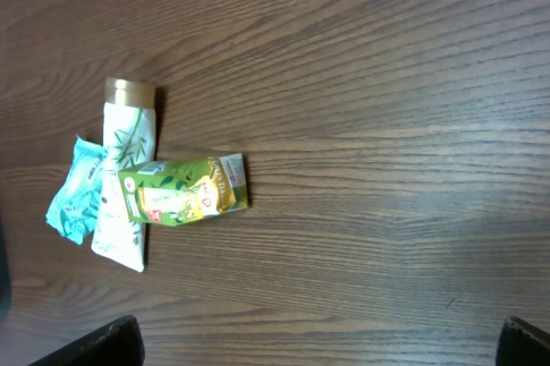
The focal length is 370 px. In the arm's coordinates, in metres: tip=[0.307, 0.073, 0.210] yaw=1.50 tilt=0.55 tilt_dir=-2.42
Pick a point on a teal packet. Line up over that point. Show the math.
Teal packet: pixel (73, 211)
Going straight down, the gripper lands at: (426, 232)
Gap right in the picture ≈ -0.403 m
Gap up in the picture ≈ 0.004 m
Picture right, in the arm's axes = (cos(yaw), sin(yaw)) = (cos(1.50), sin(1.50)) = (0.071, 0.997)
Picture up, in the arm's axes = (-sin(yaw), cos(yaw)) = (-0.997, 0.071)
Move = gap right × picture right + gap up × picture up = -0.403 × (0.071, 0.997) + 0.004 × (-0.997, 0.071) = (-0.033, -0.402) m
Goal = tip + move = (0.307, 0.073) + (-0.033, -0.402) = (0.274, -0.329) m
Length of the move = √((-0.033)² + (-0.402)²) = 0.403 m
Lined up before moving (within 0.02 m)? 0.403 ≥ 0.02, so no
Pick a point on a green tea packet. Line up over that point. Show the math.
Green tea packet: pixel (178, 192)
Going straight down, the gripper lands at: (426, 232)
Gap right in the picture ≈ -0.219 m
Gap up in the picture ≈ 0.031 m
Picture right, in the arm's axes = (cos(yaw), sin(yaw)) = (cos(1.50), sin(1.50)) = (0.071, 0.997)
Picture up, in the arm's axes = (-sin(yaw), cos(yaw)) = (-0.997, 0.071)
Move = gap right × picture right + gap up × picture up = -0.219 × (0.071, 0.997) + 0.031 × (-0.997, 0.071) = (-0.046, -0.216) m
Goal = tip + move = (0.307, 0.073) + (-0.046, -0.216) = (0.261, -0.143) m
Length of the move = √((-0.046)² + (-0.216)²) = 0.221 m
Lined up before moving (within 0.02 m)? 0.221 ≥ 0.02, so no
